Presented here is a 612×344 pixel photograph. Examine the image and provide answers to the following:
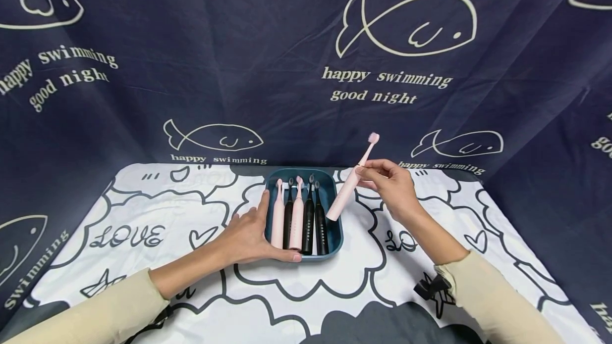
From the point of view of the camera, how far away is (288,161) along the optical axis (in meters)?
0.653

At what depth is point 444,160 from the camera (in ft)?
2.247

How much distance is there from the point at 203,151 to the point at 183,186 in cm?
11.3

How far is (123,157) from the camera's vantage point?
595 millimetres

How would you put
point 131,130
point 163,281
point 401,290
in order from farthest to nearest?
point 131,130, point 401,290, point 163,281

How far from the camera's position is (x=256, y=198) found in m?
0.584

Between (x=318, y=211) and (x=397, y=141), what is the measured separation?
29.1 centimetres

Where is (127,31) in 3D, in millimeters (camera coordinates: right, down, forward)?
(-291, -255, 371)

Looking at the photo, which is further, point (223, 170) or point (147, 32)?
point (223, 170)

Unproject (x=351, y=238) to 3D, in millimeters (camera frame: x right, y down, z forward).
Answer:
(100, 166, 523)

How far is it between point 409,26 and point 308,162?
1.313 ft

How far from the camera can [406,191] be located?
40.5 cm

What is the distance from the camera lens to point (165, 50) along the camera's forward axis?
0.389 metres

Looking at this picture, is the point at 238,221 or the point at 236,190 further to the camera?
the point at 236,190

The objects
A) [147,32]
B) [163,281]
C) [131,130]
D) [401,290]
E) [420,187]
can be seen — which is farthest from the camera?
[420,187]

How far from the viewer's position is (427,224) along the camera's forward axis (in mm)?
382

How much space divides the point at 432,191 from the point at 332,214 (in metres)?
0.336

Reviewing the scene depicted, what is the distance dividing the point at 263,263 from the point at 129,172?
18.09 inches

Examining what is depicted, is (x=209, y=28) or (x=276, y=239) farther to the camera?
(x=276, y=239)

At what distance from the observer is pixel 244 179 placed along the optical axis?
624 millimetres

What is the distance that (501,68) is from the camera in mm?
457

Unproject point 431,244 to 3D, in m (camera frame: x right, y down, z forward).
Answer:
(0.199, 0.129, 0.377)

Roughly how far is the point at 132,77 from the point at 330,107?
0.397 m
